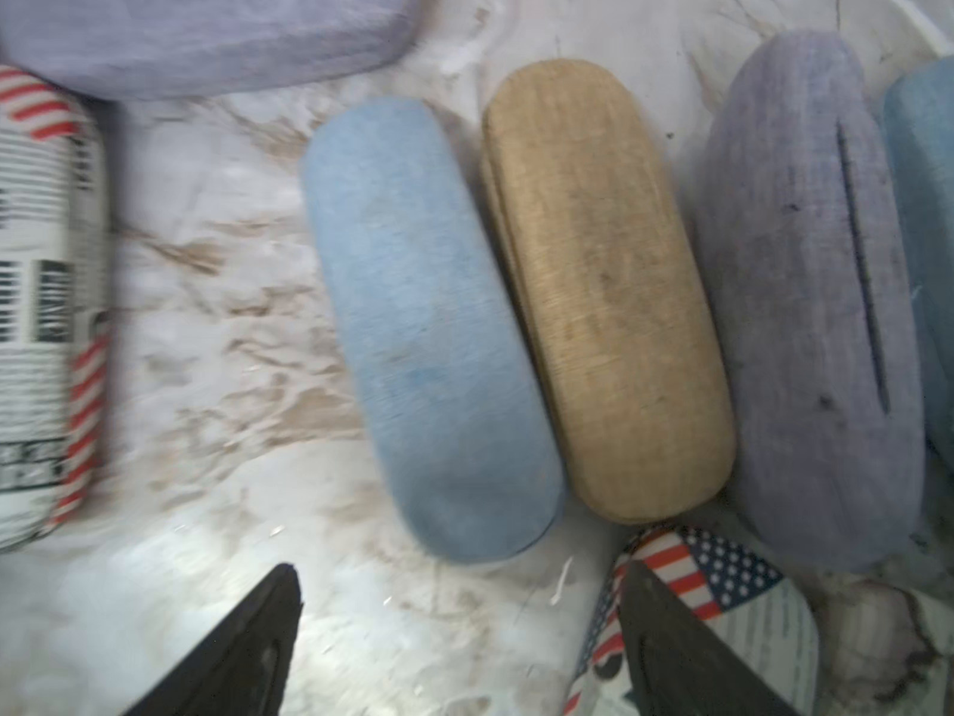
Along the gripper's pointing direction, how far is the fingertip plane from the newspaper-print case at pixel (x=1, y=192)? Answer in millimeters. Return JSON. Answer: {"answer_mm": 82}
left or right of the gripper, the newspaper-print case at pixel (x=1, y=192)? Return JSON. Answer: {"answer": "left"}
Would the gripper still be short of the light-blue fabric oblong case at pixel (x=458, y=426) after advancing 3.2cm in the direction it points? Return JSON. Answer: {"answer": true}
